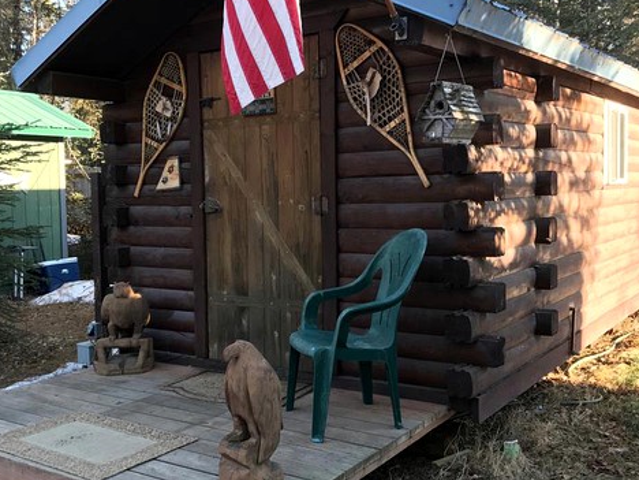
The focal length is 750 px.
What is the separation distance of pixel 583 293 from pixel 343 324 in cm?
313

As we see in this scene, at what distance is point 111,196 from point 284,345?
74.6 inches

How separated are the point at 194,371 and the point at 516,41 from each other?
9.70 ft

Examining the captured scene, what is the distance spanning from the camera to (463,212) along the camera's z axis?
4035mm

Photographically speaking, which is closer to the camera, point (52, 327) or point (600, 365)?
point (600, 365)

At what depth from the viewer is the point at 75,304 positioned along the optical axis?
412 inches

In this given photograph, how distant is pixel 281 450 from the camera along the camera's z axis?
351 cm

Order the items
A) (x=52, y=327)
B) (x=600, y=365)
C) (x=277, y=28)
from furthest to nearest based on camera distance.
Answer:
(x=52, y=327), (x=600, y=365), (x=277, y=28)

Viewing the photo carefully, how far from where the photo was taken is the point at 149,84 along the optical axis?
542cm

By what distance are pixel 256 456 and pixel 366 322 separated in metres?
1.83

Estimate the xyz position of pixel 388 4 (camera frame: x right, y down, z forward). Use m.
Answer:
(0.31, -1.06, 3.45)

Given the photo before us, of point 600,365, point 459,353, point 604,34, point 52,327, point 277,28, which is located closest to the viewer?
point 277,28

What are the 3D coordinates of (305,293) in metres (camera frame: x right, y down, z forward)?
(-0.09, 0.34, 4.78)

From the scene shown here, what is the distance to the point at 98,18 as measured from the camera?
4753 mm

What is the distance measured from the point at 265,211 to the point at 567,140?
240cm

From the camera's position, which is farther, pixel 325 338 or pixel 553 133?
pixel 553 133

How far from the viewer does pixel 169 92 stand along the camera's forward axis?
5343mm

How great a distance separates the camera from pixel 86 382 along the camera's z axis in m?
4.92

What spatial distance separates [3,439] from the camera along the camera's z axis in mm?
3814

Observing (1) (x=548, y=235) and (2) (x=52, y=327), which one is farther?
(2) (x=52, y=327)

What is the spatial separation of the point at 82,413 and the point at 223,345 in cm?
122

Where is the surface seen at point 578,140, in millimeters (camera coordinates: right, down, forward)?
(2023, -778, 5959)

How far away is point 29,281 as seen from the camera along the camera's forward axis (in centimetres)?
1081
